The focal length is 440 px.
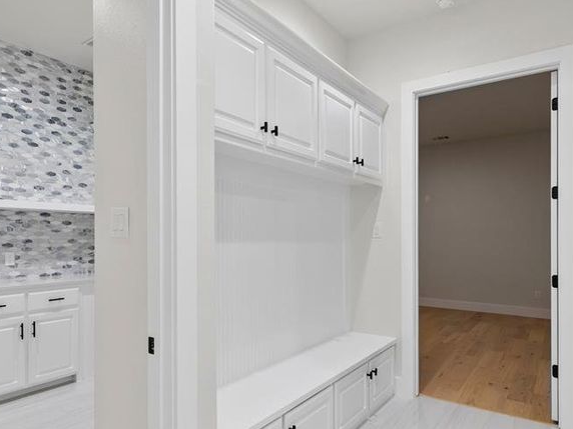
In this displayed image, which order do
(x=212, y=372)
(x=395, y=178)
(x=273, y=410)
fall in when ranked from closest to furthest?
(x=212, y=372), (x=273, y=410), (x=395, y=178)

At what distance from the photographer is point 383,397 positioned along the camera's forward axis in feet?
10.3

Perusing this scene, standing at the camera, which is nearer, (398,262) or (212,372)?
(212,372)

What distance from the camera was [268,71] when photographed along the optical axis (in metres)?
2.25

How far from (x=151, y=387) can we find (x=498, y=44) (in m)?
3.12

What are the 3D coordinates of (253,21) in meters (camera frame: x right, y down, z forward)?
(-0.16, -0.91, 2.12)

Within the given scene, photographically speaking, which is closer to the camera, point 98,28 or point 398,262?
point 98,28

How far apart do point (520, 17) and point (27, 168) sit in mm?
3942

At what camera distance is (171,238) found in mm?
1389

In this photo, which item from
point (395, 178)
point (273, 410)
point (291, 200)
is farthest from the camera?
point (395, 178)

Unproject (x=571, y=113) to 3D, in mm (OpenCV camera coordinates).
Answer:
(1727, -612, 2895)

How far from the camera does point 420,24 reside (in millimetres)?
3458

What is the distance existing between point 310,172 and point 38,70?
274 cm

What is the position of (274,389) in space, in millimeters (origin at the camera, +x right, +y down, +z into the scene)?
(-64, 906, 2221)

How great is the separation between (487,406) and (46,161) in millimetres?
4096

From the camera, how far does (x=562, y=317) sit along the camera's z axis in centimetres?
287

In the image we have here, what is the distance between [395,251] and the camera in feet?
11.2

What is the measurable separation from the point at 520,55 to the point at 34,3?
3.36 metres

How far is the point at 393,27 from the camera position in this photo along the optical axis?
3.54m

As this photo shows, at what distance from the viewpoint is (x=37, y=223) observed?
371 centimetres

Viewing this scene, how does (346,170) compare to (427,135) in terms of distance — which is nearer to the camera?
(346,170)

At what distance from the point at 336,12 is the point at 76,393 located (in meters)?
3.52

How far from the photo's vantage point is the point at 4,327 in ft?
9.72
